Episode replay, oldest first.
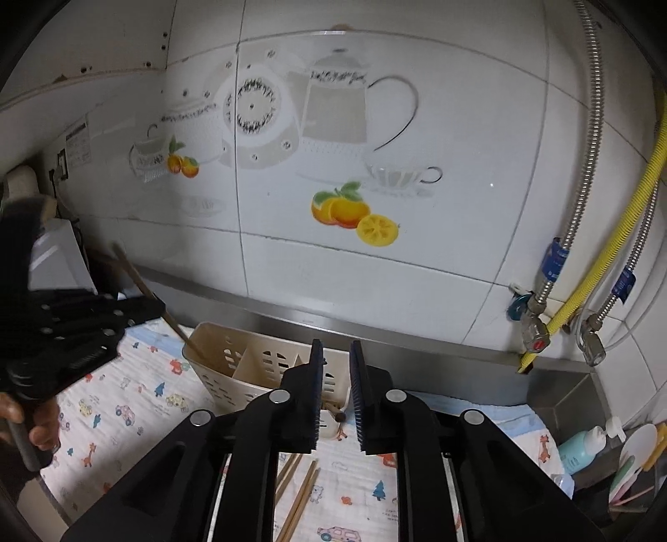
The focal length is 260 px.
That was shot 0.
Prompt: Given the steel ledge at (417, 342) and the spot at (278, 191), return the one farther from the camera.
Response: the steel ledge at (417, 342)

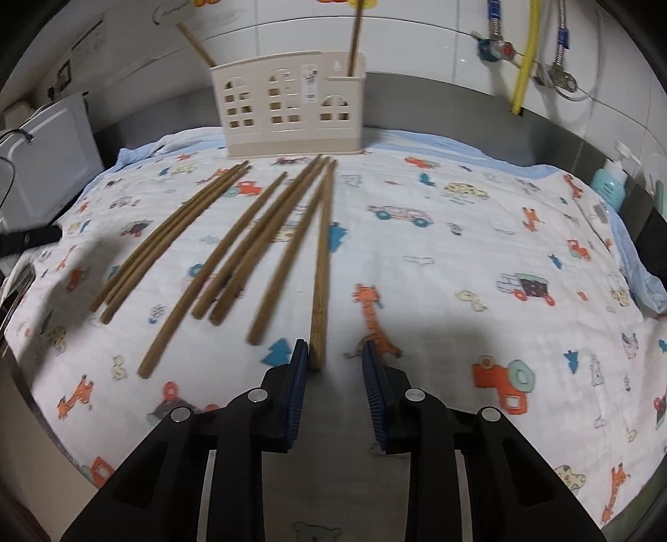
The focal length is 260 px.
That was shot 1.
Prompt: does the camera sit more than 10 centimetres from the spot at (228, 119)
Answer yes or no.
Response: yes

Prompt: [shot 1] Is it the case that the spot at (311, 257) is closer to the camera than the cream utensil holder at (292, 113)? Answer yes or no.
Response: yes

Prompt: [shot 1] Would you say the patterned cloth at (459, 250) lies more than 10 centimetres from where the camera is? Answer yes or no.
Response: yes

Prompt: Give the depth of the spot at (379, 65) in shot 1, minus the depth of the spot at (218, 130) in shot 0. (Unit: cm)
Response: 5.6 centimetres

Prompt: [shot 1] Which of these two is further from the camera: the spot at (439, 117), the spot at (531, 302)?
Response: the spot at (439, 117)

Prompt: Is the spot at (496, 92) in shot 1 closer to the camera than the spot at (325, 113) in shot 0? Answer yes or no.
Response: no

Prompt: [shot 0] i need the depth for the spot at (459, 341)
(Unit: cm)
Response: about 33.5 centimetres

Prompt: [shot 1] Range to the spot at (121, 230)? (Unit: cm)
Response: about 21.5 centimetres

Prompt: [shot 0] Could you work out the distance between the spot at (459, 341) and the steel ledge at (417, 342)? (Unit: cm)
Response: about 6.5 centimetres

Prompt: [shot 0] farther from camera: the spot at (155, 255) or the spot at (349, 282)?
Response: the spot at (155, 255)

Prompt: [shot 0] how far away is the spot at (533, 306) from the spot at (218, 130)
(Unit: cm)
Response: about 42.8 centimetres

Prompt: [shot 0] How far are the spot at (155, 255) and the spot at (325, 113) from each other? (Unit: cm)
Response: about 38.8 centimetres

